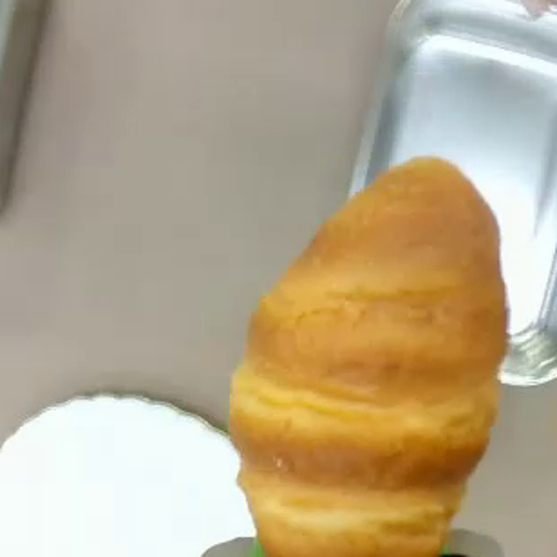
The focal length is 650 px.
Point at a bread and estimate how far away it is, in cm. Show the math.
Pixel: (362, 409)
Edge pixels: (233, 389), (475, 461)
Size in pixels = √((475 − 233)² + (461 − 389)²) = 252 px
Real size ≈ 4.4 cm
Distance from the camera = focal length × real size / size in pixels = 650 × 4.4 / 252 = 11.3 cm
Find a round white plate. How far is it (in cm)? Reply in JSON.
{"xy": [109, 490], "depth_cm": 38.8}
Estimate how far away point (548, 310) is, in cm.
34.9
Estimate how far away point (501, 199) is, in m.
0.350
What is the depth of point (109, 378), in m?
0.387
